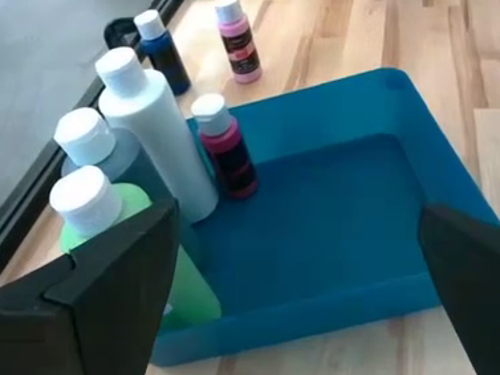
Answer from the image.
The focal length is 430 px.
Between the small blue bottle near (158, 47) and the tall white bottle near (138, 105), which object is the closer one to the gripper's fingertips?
The tall white bottle
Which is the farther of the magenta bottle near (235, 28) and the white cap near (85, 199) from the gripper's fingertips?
The magenta bottle
